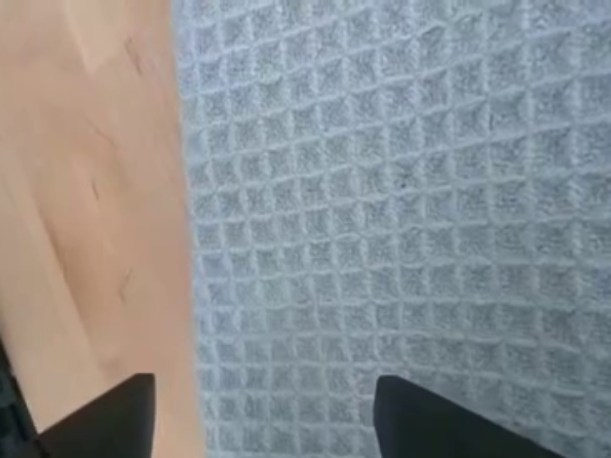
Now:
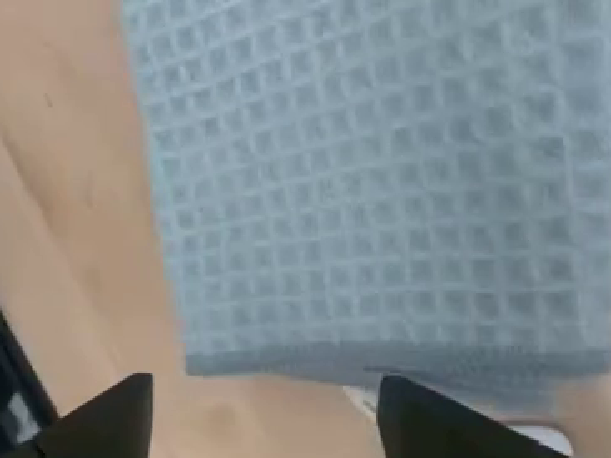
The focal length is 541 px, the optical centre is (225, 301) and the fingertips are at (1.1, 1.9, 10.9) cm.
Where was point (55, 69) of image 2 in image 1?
[106, 160]
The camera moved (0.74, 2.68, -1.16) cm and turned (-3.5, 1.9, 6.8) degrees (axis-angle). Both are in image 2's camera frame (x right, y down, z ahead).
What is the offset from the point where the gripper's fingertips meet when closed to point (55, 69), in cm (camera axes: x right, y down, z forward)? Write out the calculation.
Match in image 1: (106, 160)
Lens distortion: small
With the camera's turn undone = (106, 160) rotated by (3.5, -1.9, -6.8) degrees = (67, 139)
Shift in y = 139 - 69 = 70 px
Pixels from centre = 139 - 301 = -162 px
Depth = (focal length * move down - pixels from centre * move ahead) / shift = (541 * 2.68 - (-162) * (-1.16)) / 70 = (1449.88 - 187.92) / 70 = 1261.96 / 70 = 18.0 cm
Right of the camera = (x - centre x) * depth / focal length = (55 - 225) * 18.0 / 541 = -5.7 cm
Down from the camera = (y - centre y) * depth / focal length = (69 - 301) * 18.0 / 541 = -7.7 cm
From the fingertips = (right, down, depth) - fingertips = (-5.7, -7.7, 18.0) - (1.1, 1.9, 10.9) = (-6.8, -9.6, 7.1) cm
Between the fingers? no
